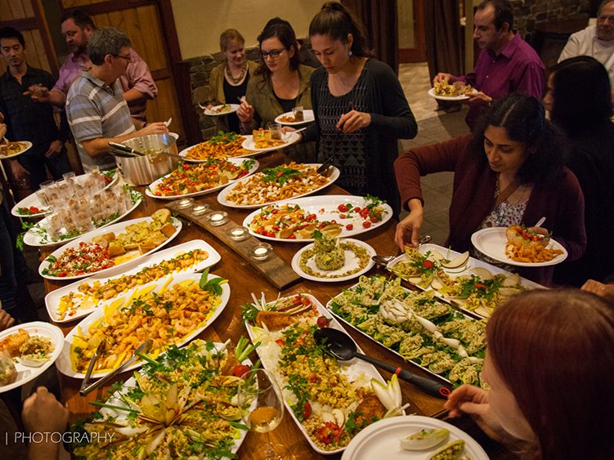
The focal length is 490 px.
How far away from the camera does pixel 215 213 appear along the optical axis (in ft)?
10.4

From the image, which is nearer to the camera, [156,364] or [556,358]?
[556,358]

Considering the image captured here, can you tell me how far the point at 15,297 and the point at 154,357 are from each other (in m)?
3.10

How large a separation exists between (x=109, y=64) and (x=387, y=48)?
5.93m

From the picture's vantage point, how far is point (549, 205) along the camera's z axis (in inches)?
106

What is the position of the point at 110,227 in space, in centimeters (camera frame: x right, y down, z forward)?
(-132, -2, 326)

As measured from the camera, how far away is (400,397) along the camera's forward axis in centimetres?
172

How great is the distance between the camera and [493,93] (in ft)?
16.6

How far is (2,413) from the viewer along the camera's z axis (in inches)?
56.3

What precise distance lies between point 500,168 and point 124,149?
270 centimetres

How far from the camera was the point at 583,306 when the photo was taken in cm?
108

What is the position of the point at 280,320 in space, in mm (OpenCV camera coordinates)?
(-116, 399, 2159)

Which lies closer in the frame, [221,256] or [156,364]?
[156,364]

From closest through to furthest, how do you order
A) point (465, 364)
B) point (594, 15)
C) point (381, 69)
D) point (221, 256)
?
point (465, 364), point (221, 256), point (381, 69), point (594, 15)

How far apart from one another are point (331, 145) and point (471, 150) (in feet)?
3.83

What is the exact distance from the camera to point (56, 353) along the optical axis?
204 centimetres

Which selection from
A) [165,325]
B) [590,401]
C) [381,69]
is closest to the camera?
[590,401]

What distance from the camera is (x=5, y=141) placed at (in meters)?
4.98

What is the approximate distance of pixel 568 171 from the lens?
2705mm

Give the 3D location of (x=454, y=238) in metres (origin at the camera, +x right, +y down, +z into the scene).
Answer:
(0.91, 0.05, 3.06)

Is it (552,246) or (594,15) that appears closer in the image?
(552,246)

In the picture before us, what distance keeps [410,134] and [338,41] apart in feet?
2.70

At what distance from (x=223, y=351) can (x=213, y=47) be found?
23.2 feet
